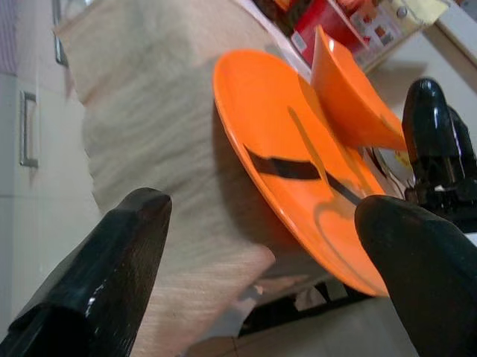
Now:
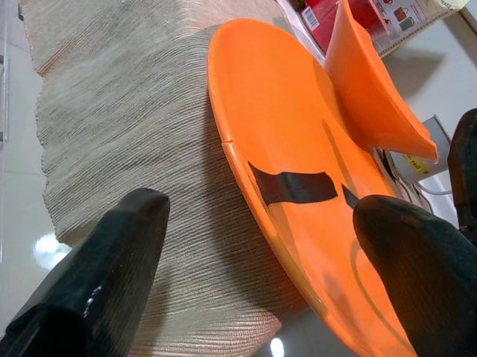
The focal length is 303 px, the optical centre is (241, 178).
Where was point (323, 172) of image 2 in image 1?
[309, 161]
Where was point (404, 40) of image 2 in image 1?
[386, 53]
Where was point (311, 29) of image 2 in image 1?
[301, 51]
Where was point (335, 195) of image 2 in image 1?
[319, 178]
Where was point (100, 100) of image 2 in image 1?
[133, 117]
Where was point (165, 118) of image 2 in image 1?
[184, 124]
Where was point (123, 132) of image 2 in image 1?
[153, 138]
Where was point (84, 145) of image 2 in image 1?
[123, 151]
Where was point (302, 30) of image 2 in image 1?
[292, 53]
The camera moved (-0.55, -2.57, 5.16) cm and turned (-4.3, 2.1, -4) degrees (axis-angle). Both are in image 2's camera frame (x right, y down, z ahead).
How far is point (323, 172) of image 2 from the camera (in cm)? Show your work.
In image 1: (309, 161)
Lens distortion: small
Without the rotation = (309, 161) rotated by (4.3, -2.1, 4) degrees = (300, 143)
Disparity in y = 143 - 172 = -29 px
Pixels from centre = 143 - 178 = -35 px
Depth = (focal length × move down - pixels from centre × move ahead) / disparity = (303 × (-2.57) - (-35) × 5.16) / (-29) = (-778.71 - (-180.6)) / (-29) = -598.11 / (-29) = 20.6 cm
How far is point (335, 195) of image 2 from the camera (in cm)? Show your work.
In image 1: (319, 178)
Lens distortion: small
Without the rotation = (319, 178) rotated by (4.3, -2.1, 4) degrees = (308, 160)
Disparity in y = 160 - 195 = -35 px
Pixels from centre = 160 - 178 = -18 px
Depth = (focal length × move down - pixels from centre × move ahead) / disparity = (303 × (-2.57) - (-18) × 5.16) / (-35) = (-778.71 - (-92.88)) / (-35) = -685.83 / (-35) = 19.6 cm
